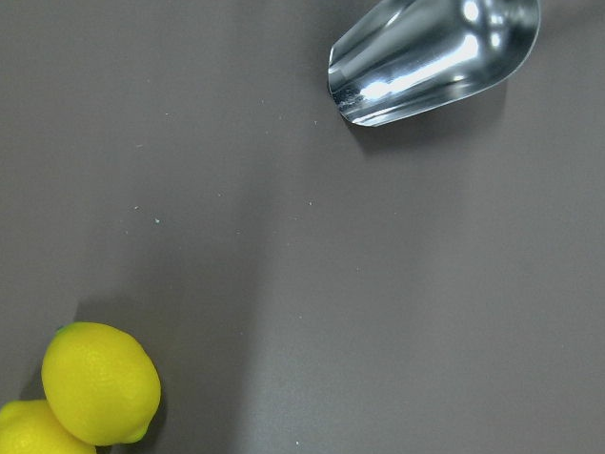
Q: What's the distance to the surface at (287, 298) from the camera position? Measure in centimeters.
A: 33.4
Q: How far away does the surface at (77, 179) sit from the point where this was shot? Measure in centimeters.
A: 34.1
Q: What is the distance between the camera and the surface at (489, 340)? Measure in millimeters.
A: 329
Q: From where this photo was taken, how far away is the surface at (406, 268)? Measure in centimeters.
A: 33.2
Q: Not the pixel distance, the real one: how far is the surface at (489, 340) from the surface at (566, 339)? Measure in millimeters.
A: 57
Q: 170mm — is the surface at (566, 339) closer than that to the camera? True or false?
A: False.
